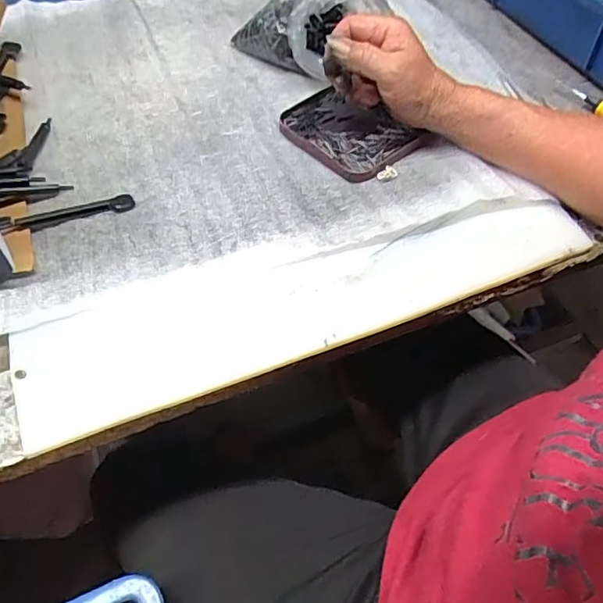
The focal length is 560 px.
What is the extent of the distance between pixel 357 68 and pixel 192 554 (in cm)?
37.5

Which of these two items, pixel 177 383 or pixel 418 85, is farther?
pixel 418 85

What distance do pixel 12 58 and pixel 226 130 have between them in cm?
21.7

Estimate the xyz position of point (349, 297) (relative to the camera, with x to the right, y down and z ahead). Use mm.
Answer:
(32, -2, 378)

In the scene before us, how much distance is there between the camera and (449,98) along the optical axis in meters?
0.433

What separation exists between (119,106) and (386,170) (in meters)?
0.237

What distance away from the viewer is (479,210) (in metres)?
0.424

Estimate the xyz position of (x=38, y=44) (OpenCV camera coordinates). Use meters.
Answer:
(-0.249, -0.244, 0.532)

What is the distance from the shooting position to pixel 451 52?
0.554m

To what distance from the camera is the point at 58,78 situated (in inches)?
20.22

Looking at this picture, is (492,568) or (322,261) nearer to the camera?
(492,568)

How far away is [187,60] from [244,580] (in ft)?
1.454

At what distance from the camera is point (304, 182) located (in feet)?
1.462

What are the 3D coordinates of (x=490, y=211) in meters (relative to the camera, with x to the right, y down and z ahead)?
(0.144, -0.069, 0.428)

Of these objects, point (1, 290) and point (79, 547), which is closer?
point (1, 290)

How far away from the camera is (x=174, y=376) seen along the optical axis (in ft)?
1.124

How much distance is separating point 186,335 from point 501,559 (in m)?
0.218

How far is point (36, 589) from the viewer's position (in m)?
0.785

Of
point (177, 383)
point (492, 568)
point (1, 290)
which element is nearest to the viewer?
point (492, 568)

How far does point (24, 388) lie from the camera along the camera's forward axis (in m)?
0.337

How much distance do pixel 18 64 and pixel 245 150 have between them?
0.770ft

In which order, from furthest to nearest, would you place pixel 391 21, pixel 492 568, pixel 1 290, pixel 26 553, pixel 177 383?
pixel 26 553 → pixel 391 21 → pixel 1 290 → pixel 177 383 → pixel 492 568

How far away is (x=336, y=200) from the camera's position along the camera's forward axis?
43.4cm
